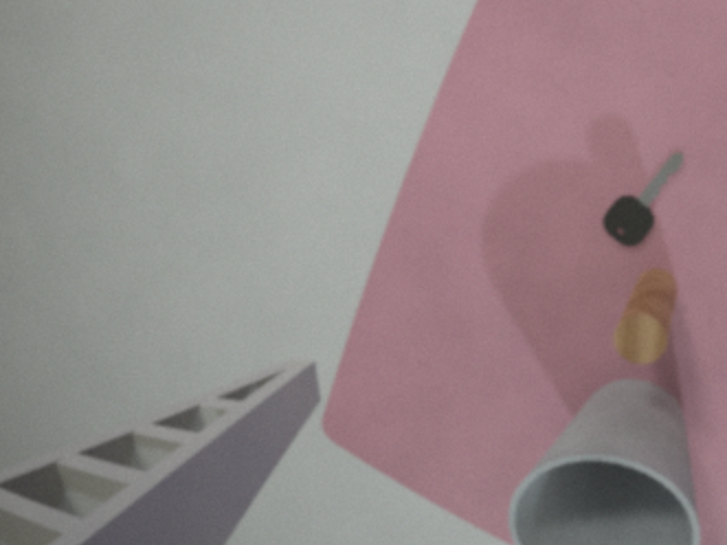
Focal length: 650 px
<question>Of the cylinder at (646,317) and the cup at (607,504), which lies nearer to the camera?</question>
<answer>cylinder</answer>
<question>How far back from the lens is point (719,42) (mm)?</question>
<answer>266</answer>
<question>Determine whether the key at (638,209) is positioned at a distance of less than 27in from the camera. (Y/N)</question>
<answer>Y</answer>
